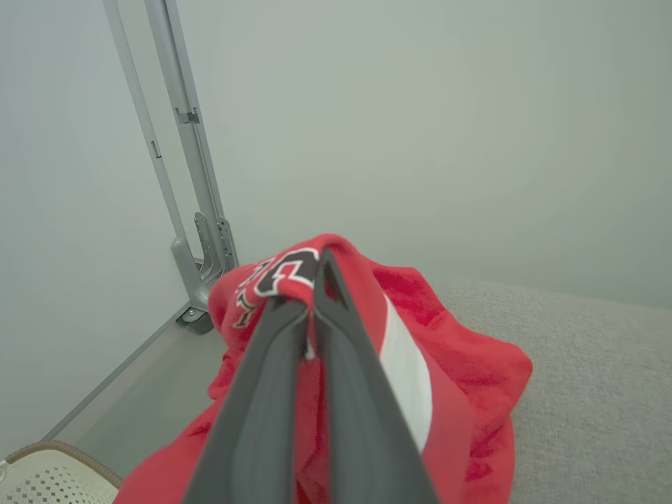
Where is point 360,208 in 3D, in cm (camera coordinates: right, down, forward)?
(5.0, -9.0, 71.5)

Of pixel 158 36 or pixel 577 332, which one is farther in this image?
pixel 158 36

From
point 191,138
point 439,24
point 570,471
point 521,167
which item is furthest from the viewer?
point 191,138

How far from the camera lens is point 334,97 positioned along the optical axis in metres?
0.618

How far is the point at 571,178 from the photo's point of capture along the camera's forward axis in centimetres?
55.8

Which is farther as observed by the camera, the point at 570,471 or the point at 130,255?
the point at 130,255

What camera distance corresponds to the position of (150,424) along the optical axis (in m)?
0.616

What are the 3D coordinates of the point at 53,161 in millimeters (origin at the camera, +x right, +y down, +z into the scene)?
(-433, -140, 470)

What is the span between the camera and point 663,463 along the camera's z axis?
0.216 metres

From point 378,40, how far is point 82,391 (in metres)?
0.792

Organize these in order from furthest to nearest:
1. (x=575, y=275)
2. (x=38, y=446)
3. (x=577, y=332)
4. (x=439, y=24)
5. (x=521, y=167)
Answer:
(x=575, y=275)
(x=521, y=167)
(x=439, y=24)
(x=38, y=446)
(x=577, y=332)

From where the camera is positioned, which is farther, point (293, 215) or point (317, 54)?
point (293, 215)

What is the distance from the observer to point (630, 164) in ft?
1.715

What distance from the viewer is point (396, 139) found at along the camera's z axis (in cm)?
61.9

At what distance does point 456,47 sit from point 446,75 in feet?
0.135

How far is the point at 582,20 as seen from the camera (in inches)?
18.03

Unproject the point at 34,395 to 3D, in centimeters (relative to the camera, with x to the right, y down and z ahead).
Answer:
(-47.3, 22.8, 48.5)

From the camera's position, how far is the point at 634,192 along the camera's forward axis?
539mm

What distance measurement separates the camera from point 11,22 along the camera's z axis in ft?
1.262

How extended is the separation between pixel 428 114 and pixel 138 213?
22.55 inches

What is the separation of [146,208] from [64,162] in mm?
184

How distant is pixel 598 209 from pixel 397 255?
339 millimetres

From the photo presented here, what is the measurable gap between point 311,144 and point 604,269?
561 mm
